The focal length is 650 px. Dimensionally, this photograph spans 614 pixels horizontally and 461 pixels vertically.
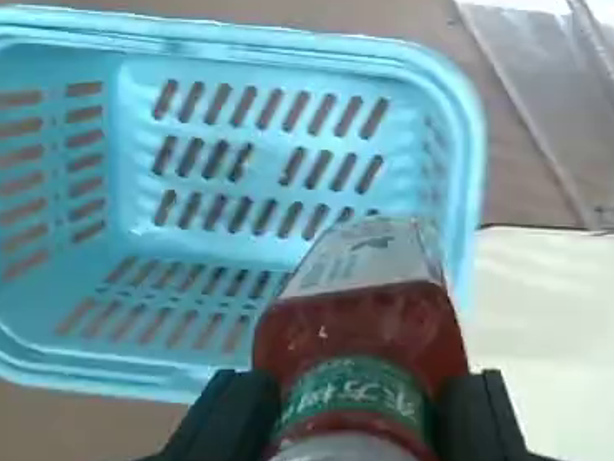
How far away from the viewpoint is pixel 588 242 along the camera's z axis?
524mm

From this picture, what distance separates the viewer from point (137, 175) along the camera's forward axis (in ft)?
1.885

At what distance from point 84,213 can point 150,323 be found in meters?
0.118

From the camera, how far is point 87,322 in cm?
47.8

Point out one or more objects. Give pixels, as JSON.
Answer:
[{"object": "Oriental Leaf", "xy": [358, 330]}]

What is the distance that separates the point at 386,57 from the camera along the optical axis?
1.120 ft

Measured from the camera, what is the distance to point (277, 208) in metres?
0.564

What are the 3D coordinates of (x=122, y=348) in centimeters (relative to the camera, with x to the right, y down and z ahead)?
(-11.9, 7.7, 44.8)

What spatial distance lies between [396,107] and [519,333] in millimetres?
230

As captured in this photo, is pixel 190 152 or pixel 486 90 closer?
pixel 486 90

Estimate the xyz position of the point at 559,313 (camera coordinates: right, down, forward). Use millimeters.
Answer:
(223, 74, 548)

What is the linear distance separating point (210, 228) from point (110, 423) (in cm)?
23.1

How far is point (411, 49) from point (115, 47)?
0.167m

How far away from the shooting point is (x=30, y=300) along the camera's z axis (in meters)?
0.474

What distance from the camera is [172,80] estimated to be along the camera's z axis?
545mm

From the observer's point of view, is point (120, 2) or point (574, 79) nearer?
point (574, 79)

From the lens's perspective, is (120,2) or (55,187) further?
(120,2)

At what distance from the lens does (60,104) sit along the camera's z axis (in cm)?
48.6
